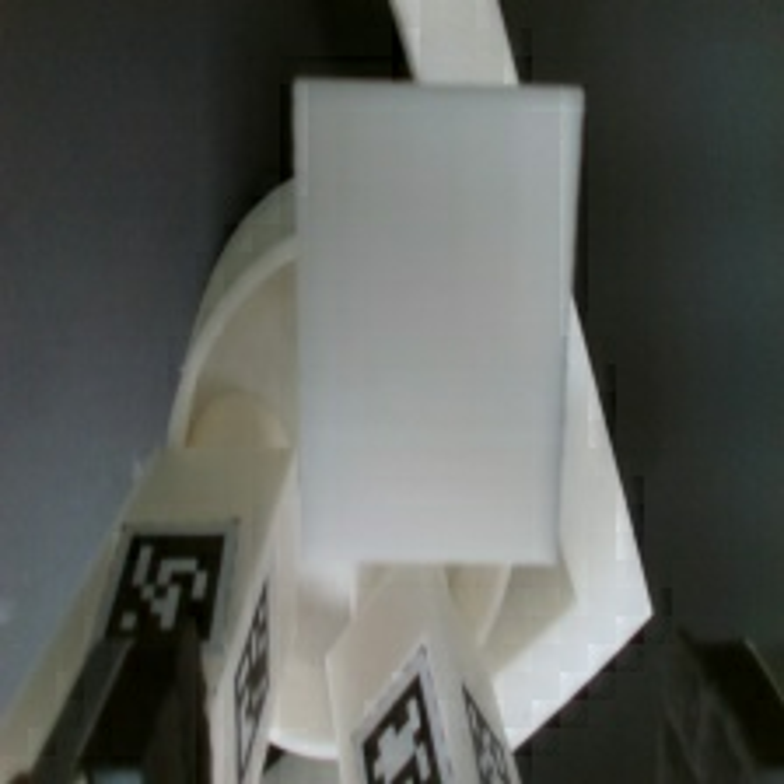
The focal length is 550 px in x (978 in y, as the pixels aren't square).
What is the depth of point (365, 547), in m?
0.074
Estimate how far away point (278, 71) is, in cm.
15.4
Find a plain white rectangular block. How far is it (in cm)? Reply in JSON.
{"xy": [435, 225], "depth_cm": 6.8}
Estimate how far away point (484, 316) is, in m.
0.070
